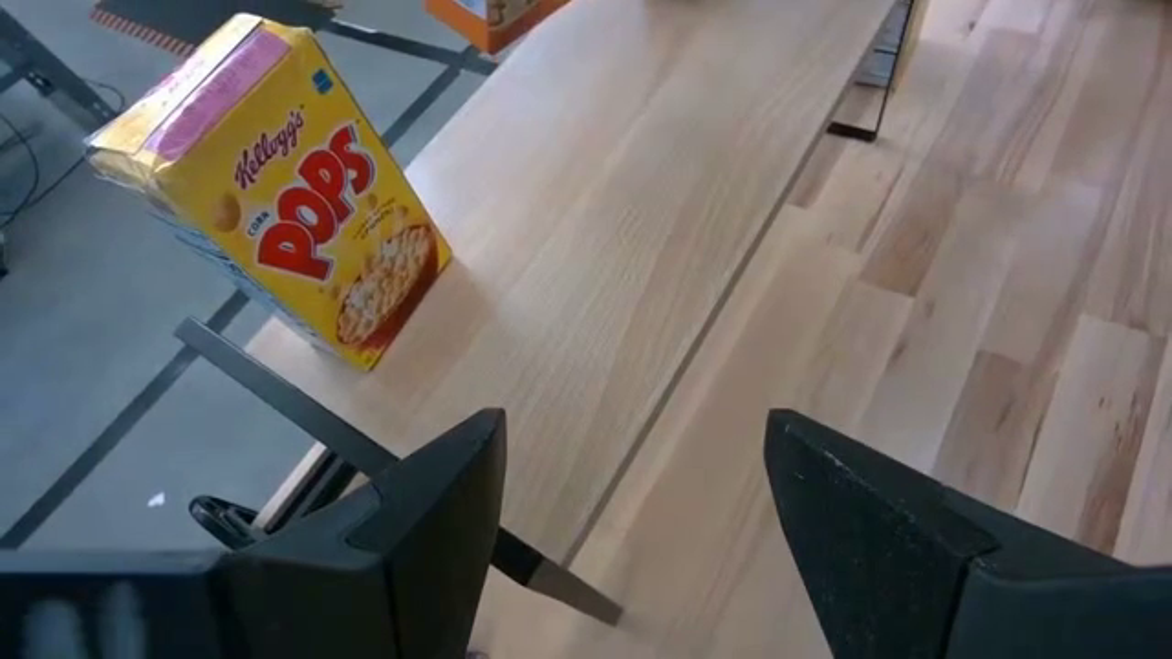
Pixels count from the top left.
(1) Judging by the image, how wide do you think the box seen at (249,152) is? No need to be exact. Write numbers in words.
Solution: Seven centimetres.
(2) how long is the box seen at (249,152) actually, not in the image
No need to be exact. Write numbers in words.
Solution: Twelve centimetres.
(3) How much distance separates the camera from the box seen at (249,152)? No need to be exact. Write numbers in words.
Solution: Nineteen centimetres.
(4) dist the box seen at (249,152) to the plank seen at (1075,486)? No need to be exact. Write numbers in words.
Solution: Forty-two centimetres.
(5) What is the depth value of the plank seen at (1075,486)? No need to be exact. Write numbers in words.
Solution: Thirty-two centimetres.
